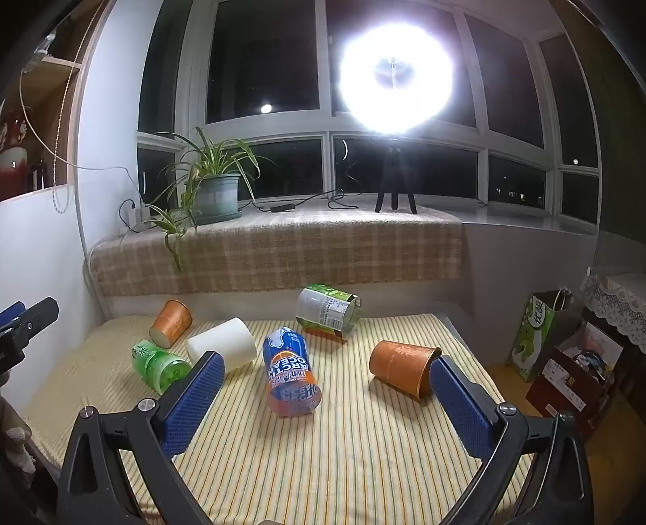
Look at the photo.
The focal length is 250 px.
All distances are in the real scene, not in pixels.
> Q: distance between pixel (215, 163) and pixel (375, 138)? Reply in plain English.
The segment joining pixel (215, 163) and pixel (375, 138) has a length of 0.878 meters.
> Is a green-labelled cup visible? (Y/N)
Y
> Is pixel (203, 113) or the checked-cloth sill located at (283, 250) the nearer one? Reply in plain English.
Looking at pixel (203, 113) and the checked-cloth sill located at (283, 250), what sits nearer the lens is the checked-cloth sill located at (283, 250).
> Is pixel (343, 173) at less than 3 meters from the camera? (Y/N)
Y
